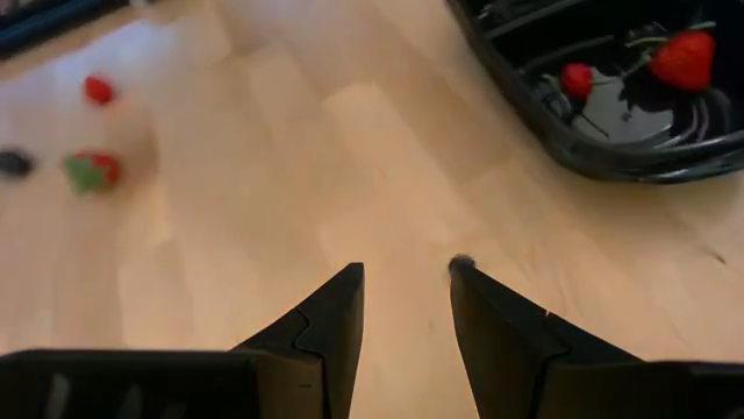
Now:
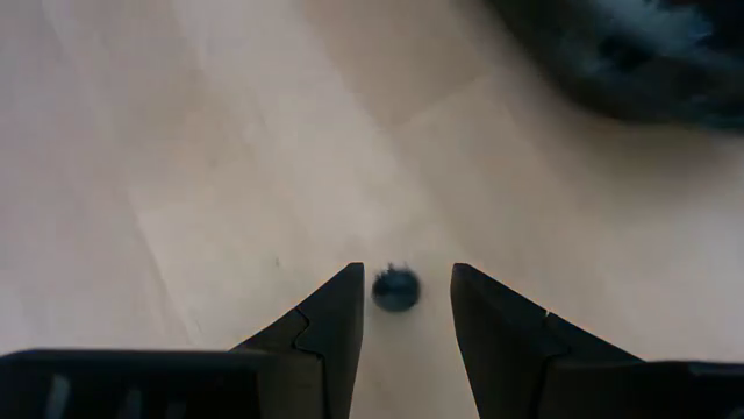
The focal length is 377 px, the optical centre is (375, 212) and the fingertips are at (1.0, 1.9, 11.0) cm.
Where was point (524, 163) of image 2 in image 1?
[542, 205]
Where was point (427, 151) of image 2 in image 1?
[482, 197]
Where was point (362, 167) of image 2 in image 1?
[442, 205]
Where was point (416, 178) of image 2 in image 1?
[475, 212]
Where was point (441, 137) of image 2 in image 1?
[490, 189]
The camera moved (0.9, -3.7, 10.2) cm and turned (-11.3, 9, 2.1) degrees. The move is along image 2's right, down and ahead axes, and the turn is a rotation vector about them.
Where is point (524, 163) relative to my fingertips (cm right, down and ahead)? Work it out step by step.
Same point in image 1: (542, 205)
Lens distortion: small
Without the rotation = (542, 205) rotated by (11.3, -9, -2.1) degrees = (477, 127)
Shift in x = 477 - 524 = -47 px
Pixels from centre = 477 - 375 = 102 px
Depth = (focal length * move right - pixels from centre * move ahead) / shift = (377 * 0.9 - 102 * 10.2) / (-47) = (339.3 - 1040.4) / (-47) = -701.1 / (-47) = 14.9 cm
Right of the camera = (x - centre x) * depth / focal length = (524 - 375) * 14.9 / 377 = 5.9 cm
Down from the camera = (y - centre y) * depth / focal length = (163 - 212) * 14.9 / 377 = -1.9 cm
Offset = (right, down, depth) - fingertips = (5.9, -1.9, 14.9) - (1.0, 1.9, 11.0) = (4.9, -3.8, 3.9) cm
Would closing now pinch that exact spot? no
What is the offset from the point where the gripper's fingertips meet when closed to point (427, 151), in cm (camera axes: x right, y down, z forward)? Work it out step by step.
Same point in image 1: (482, 197)
Lens distortion: small
Without the rotation = (482, 197) rotated by (11.3, -9, -2.1) degrees = (420, 120)
Shift in y = 120 - 151 = -31 px
Pixels from centre = 120 - 212 = -92 px
Depth = (focal length * move down - pixels from centre * move ahead) / shift = (377 * (-3.7) - (-92) * 10.2) / (-31) = (-1394.9 - (-938.4)) / (-31) = -456.5 / (-31) = 14.7 cm
Right of the camera = (x - centre x) * depth / focal length = (427 - 375) * 14.7 / 377 = 2.0 cm
Down from the camera = (y - centre y) * depth / focal length = (151 - 212) * 14.7 / 377 = -2.4 cm
Offset = (right, down, depth) - fingertips = (2.0, -2.4, 14.7) - (1.0, 1.9, 11.0) = (1.0, -4.3, 3.7) cm
Would closing now pinch that exact spot? no
